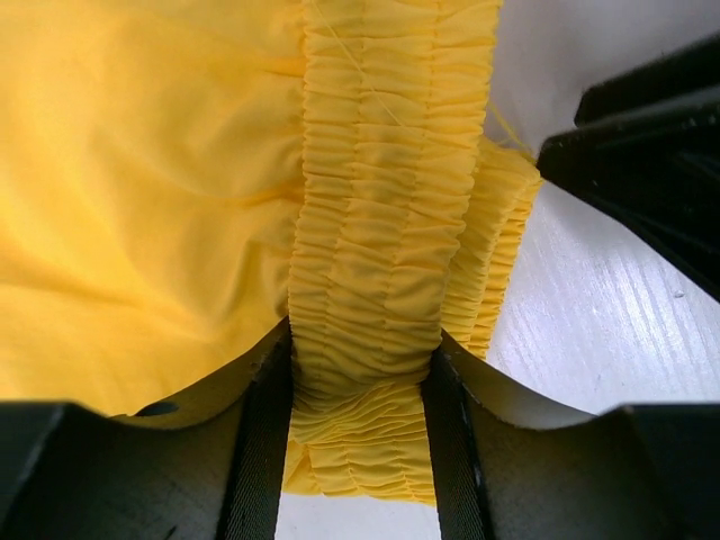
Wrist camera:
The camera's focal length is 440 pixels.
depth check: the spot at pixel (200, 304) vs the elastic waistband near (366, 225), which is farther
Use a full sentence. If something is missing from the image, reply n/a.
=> Of the spot at pixel (200, 304) and the elastic waistband near (366, 225), the more distant from the viewpoint is the spot at pixel (200, 304).
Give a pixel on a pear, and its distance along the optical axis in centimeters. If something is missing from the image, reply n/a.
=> n/a
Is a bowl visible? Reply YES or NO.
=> NO.
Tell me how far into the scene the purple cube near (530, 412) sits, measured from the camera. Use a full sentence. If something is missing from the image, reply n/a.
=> n/a
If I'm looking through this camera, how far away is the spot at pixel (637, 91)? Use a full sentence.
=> In this image, the depth of the spot at pixel (637, 91) is roughly 11.9 cm.
